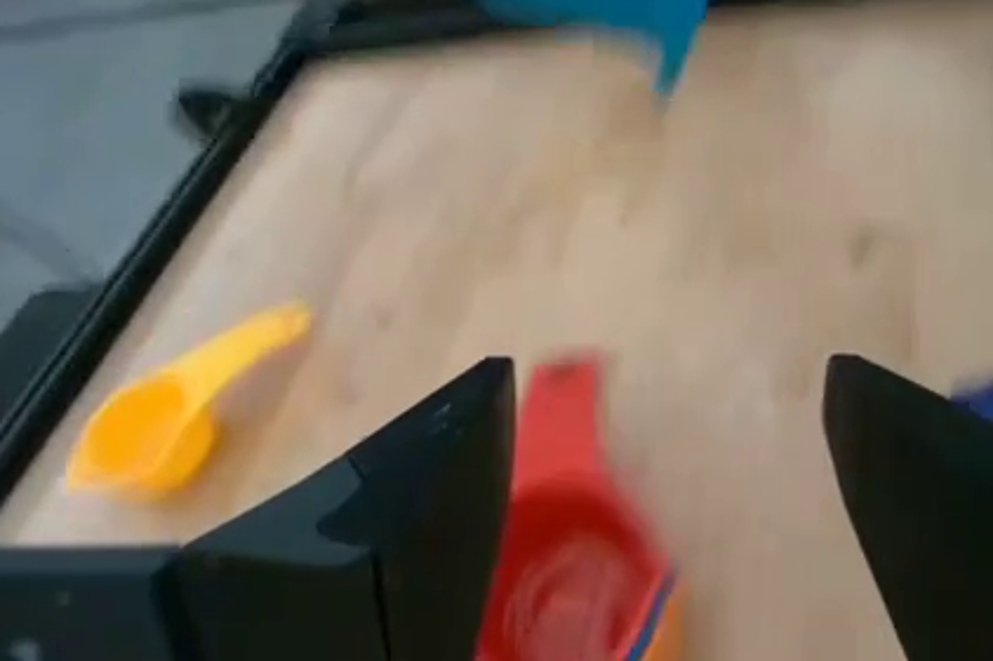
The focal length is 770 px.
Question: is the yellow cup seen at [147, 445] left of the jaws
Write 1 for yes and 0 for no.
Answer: 1

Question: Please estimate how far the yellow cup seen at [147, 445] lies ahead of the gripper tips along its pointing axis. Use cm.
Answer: approx. 25.4cm

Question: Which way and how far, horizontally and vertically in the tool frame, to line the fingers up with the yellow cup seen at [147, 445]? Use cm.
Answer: 25.6cm to the left; 17.5cm down

